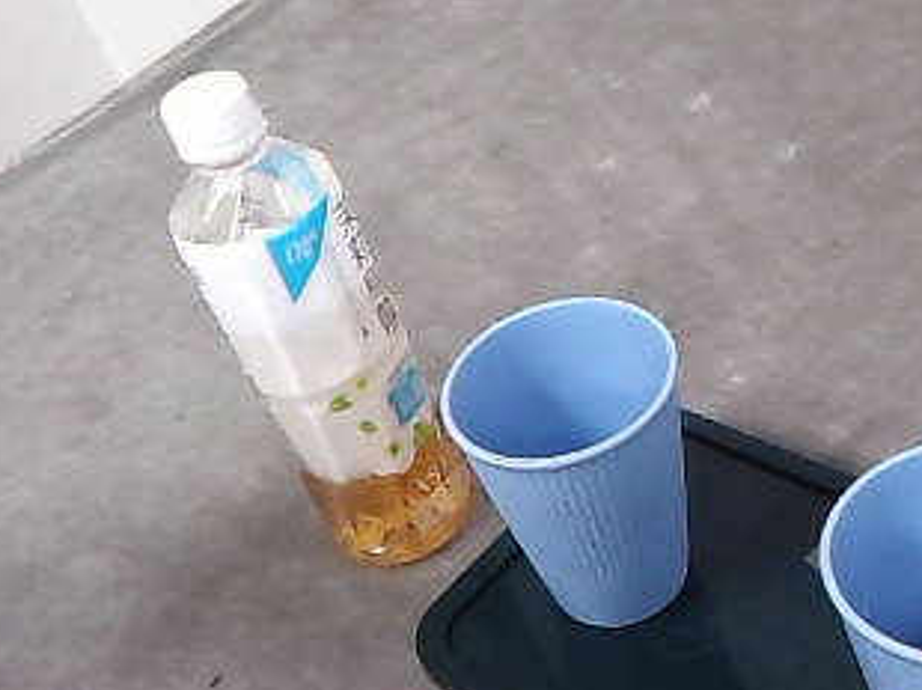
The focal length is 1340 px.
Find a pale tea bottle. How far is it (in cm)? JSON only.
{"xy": [319, 340], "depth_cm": 48.6}
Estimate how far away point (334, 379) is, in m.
0.50
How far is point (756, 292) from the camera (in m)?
0.63
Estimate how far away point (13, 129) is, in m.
1.42
